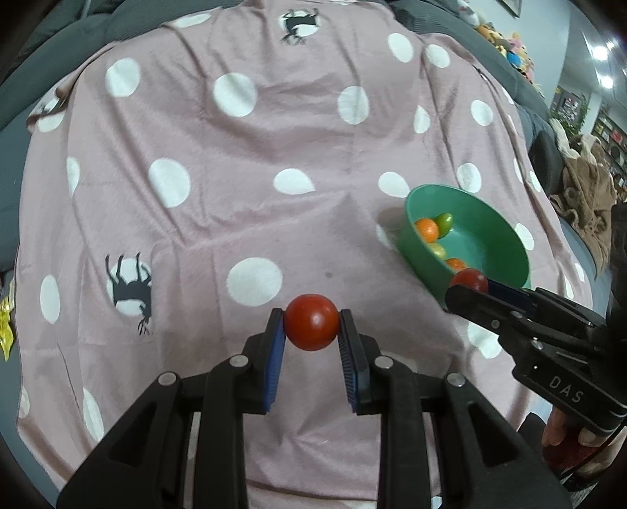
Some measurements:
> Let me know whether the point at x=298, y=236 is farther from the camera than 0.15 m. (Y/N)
Y.
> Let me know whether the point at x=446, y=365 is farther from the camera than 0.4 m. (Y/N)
N.
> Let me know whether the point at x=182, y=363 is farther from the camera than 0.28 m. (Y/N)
N.
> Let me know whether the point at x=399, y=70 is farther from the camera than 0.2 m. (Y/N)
Y.
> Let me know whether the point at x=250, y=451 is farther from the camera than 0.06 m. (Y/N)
Y.
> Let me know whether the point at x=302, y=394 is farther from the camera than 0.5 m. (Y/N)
N.
